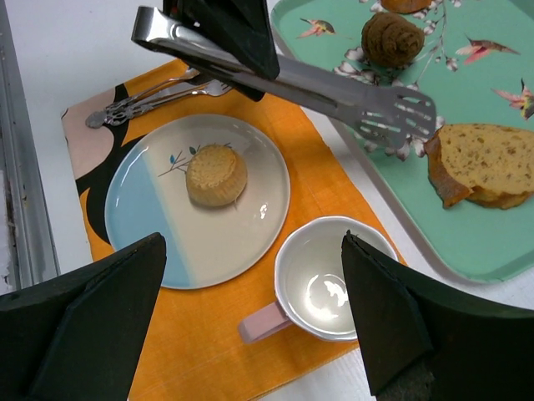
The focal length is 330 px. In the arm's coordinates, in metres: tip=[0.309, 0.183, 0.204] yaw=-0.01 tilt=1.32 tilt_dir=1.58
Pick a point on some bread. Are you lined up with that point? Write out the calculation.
Bread: at (481, 163)
Spot straight below the gripper: (269, 279)
Offset right in the picture ≈ 0.206 m
Offset up in the picture ≈ 0.129 m
Picture right, in the arm's axes = (cos(yaw), sin(yaw)) = (cos(-0.01), sin(-0.01)) = (1.000, -0.010)
Picture up, in the arm's axes = (-sin(yaw), cos(yaw)) = (0.010, 1.000)
Move = offset right * picture right + offset up * picture up = 0.206 * (1.000, -0.010) + 0.129 * (0.010, 1.000) = (0.207, 0.127) m
New position = tip + move = (0.309, 0.183) + (0.207, 0.127) = (0.516, 0.310) m
Distance to move = sqrt(0.207^2 + 0.127^2) = 0.243 m
Lined up (within 0.02 m)? 0.243 >= 0.02, so no
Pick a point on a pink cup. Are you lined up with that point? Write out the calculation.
Pink cup: at (310, 290)
Spot straight below the gripper: (269, 279)
Offset right in the picture ≈ 0.031 m
Offset up in the picture ≈ 0.011 m (measured parallel to the ground, though from here the point appears below the landing spot)
Picture right, in the arm's axes = (cos(yaw), sin(yaw)) = (cos(-0.01), sin(-0.01)) = (1.000, -0.010)
Picture up, in the arm's axes = (-sin(yaw), cos(yaw)) = (0.010, 1.000)
Move = offset right * picture right + offset up * picture up = 0.031 * (1.000, -0.010) + 0.011 * (0.010, 1.000) = (0.031, 0.011) m
New position = tip + move = (0.309, 0.183) + (0.031, 0.011) = (0.340, 0.194) m
Distance to move = sqrt(0.031^2 + 0.011^2) = 0.033 m
Lined up (within 0.02 m)? 0.033 >= 0.02, so no
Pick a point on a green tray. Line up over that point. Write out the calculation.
Green tray: at (486, 244)
Spot straight below the gripper: (269, 279)
Offset right in the picture ≈ 0.205 m
Offset up in the picture ≈ 0.053 m
Picture right, in the arm's axes = (cos(yaw), sin(yaw)) = (cos(-0.01), sin(-0.01)) = (1.000, -0.010)
Picture up, in the arm's axes = (-sin(yaw), cos(yaw)) = (0.010, 1.000)
Move = offset right * picture right + offset up * picture up = 0.205 * (1.000, -0.010) + 0.053 * (0.010, 1.000) = (0.206, 0.051) m
New position = tip + move = (0.309, 0.183) + (0.206, 0.051) = (0.515, 0.234) m
Distance to move = sqrt(0.206^2 + 0.051^2) = 0.212 m
Lined up to begin with (within 0.02 m)? 0.212 >= 0.02, so no
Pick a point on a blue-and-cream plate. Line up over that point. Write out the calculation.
Blue-and-cream plate: at (214, 244)
Spot straight below the gripper: (269, 279)
Offset right in the picture ≈ -0.068 m
Offset up in the picture ≈ 0.060 m
Picture right, in the arm's axes = (cos(yaw), sin(yaw)) = (cos(-0.01), sin(-0.01)) = (1.000, -0.010)
Picture up, in the arm's axes = (-sin(yaw), cos(yaw)) = (0.010, 1.000)
Move = offset right * picture right + offset up * picture up = -0.068 * (1.000, -0.010) + 0.060 * (0.010, 1.000) = (-0.067, 0.061) m
New position = tip + move = (0.309, 0.183) + (-0.067, 0.061) = (0.242, 0.244) m
Distance to move = sqrt((-0.067)^2 + 0.061^2) = 0.091 m
Lined up to begin with (within 0.02 m)? 0.091 >= 0.02, so no
